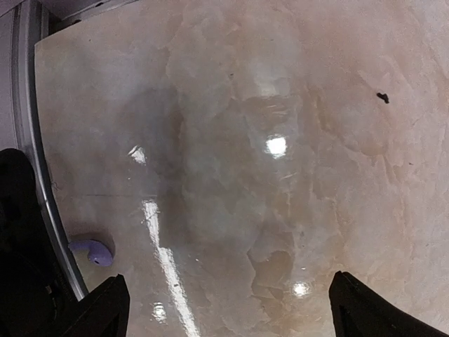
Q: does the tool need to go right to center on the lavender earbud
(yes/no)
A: no
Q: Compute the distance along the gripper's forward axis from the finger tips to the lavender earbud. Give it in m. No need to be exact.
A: 0.04 m
